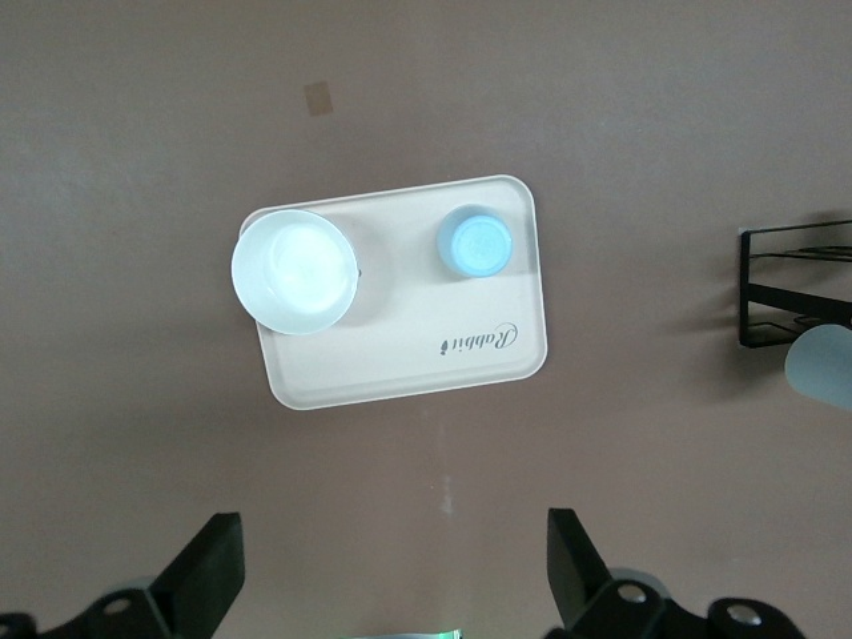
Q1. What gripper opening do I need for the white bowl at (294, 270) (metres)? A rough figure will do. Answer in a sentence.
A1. From the image, the width of the white bowl at (294, 270) is estimated at 0.12 m.

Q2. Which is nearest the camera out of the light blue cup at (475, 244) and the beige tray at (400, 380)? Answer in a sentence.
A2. Looking at the light blue cup at (475, 244) and the beige tray at (400, 380), what sits nearer the lens is the light blue cup.

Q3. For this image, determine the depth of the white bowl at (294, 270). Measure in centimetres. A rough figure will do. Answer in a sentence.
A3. The distance between the lens and the white bowl at (294, 270) is 53 cm.

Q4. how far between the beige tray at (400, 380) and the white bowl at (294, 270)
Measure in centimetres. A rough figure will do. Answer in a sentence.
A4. Measured in 3D, the distance from the beige tray at (400, 380) to the white bowl at (294, 270) is 16 cm.

